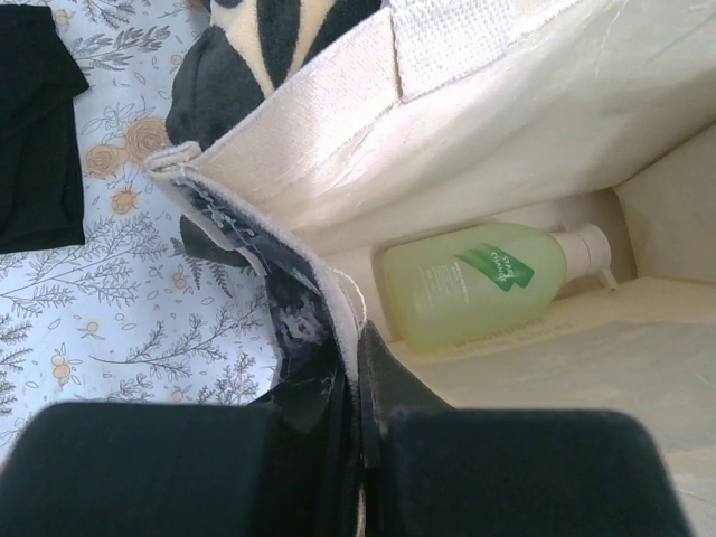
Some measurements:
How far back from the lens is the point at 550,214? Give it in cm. 38.5
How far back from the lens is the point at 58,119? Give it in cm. 34.8
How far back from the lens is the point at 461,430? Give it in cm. 3.3
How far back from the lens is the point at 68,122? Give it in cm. 35.2
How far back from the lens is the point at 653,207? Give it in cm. 36.2
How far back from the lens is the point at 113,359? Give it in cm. 35.5
